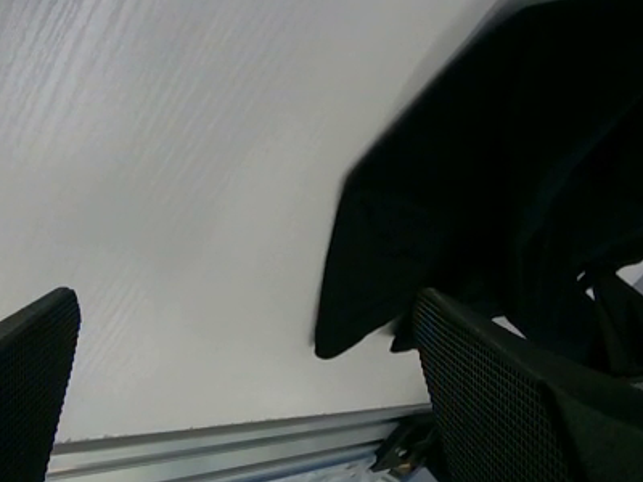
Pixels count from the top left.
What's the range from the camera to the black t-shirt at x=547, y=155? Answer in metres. Maybe 0.265 metres.
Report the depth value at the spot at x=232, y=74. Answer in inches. About 8.4 inches from the camera.
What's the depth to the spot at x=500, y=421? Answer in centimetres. Roughly 10.2 centimetres.
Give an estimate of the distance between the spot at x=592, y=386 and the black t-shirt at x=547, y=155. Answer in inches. Somewhere around 7.4 inches.
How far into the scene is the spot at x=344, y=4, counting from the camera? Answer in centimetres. Estimated at 22.5 centimetres.
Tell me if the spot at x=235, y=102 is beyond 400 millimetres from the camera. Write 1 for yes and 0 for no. 0
